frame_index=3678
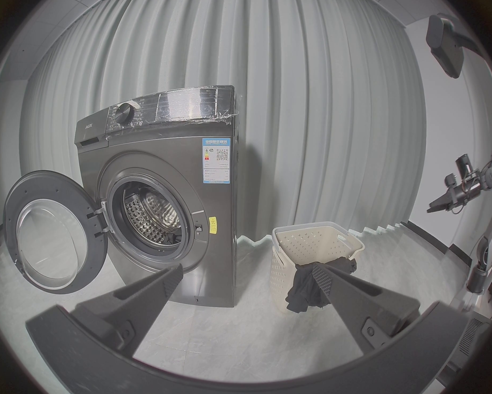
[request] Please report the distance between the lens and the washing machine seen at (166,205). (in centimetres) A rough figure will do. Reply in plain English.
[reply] Maybe 67 cm.
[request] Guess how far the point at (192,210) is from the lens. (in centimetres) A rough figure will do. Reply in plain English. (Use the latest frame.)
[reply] It's about 37 cm away.
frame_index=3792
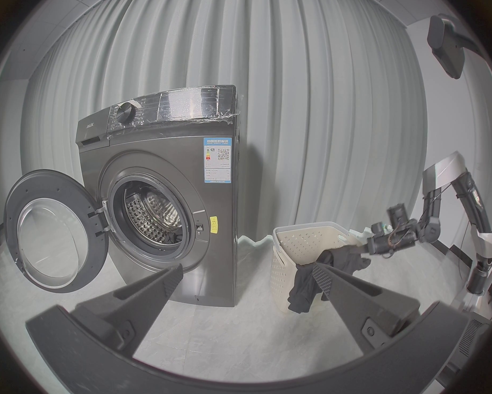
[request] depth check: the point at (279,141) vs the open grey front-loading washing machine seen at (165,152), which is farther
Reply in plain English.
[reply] Looks like the point at (279,141).
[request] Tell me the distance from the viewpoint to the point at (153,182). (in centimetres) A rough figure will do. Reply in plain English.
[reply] I'd estimate 34 cm.
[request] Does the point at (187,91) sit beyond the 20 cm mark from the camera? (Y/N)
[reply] Y.
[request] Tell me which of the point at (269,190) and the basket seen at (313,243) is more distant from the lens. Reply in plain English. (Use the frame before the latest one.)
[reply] The point at (269,190) is further away.
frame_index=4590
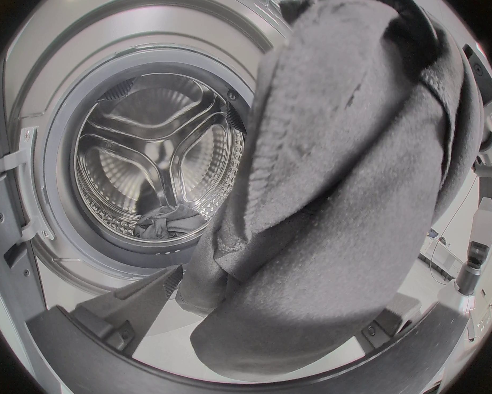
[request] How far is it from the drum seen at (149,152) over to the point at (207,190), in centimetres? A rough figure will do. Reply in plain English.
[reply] Roughly 24 cm in a straight line.
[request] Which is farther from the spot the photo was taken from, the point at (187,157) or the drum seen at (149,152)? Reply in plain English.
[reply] The point at (187,157) is more distant.
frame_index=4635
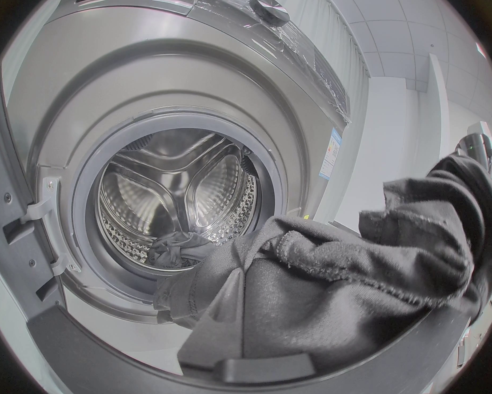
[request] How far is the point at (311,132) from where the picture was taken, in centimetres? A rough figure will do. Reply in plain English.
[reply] It's 22 cm away.
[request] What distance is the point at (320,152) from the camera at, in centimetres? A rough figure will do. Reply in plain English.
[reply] It's about 25 cm away.
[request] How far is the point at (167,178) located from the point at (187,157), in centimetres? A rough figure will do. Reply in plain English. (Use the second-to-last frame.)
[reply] Approximately 9 cm.
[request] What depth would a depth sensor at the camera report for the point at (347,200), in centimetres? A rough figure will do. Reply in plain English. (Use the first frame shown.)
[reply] 100 cm.
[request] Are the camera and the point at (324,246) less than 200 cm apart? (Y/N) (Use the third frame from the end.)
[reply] Y.
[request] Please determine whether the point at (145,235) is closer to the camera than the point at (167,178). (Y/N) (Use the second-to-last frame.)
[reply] Y.
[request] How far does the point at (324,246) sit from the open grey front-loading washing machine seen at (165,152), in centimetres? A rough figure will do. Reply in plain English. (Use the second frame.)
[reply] Close to 86 cm.
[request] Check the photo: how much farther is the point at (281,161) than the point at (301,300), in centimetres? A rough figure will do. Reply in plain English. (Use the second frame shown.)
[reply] I'd say 54 cm.
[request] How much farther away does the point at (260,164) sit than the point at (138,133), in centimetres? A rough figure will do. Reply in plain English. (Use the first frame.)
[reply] 56 cm more distance.
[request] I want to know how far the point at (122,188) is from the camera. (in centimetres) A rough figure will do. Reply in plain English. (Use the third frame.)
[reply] The depth is 33 cm.
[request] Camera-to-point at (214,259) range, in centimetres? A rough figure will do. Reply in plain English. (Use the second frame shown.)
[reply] Looks like 43 cm.
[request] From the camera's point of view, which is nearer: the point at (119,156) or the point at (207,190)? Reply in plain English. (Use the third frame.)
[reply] The point at (119,156), by the look of it.
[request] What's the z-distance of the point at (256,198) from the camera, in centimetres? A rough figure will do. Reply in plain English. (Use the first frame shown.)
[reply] Its depth is about 93 cm.
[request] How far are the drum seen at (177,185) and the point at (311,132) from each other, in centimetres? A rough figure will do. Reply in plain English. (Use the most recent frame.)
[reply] Just about 39 cm.
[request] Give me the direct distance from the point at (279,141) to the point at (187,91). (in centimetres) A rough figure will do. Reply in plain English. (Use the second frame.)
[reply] That's roughly 73 cm.
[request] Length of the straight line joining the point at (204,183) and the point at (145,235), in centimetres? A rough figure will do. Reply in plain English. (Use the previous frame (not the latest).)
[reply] Best guess: 28 cm.
